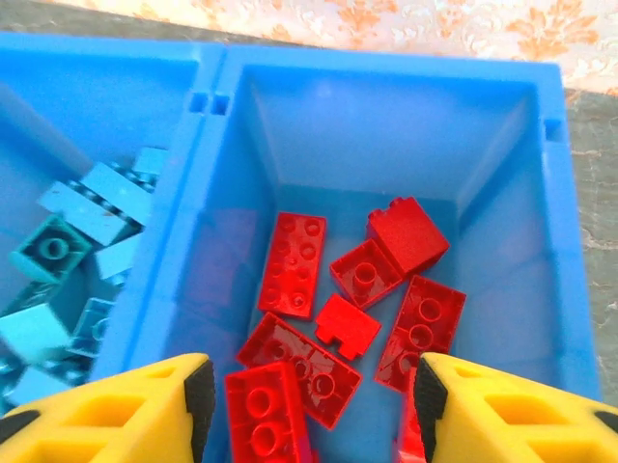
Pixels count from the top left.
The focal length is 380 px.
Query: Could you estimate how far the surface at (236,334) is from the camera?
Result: about 20.5 centimeters
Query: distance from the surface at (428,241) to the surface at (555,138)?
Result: about 8.5 centimeters
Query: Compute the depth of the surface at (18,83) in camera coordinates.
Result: about 21.4 centimeters
